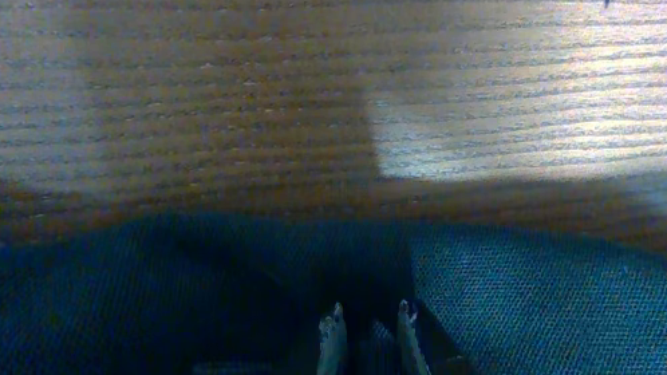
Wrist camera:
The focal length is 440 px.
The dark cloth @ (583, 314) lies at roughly 94 mm from the camera.
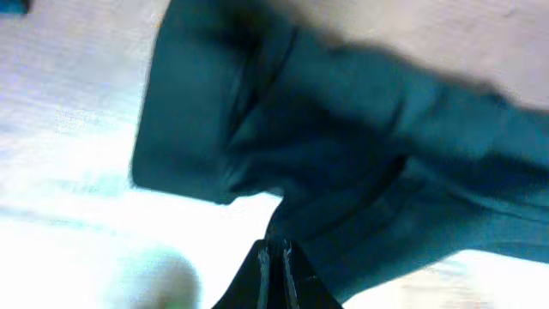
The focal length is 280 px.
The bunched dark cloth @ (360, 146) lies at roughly 244 mm from the camera.
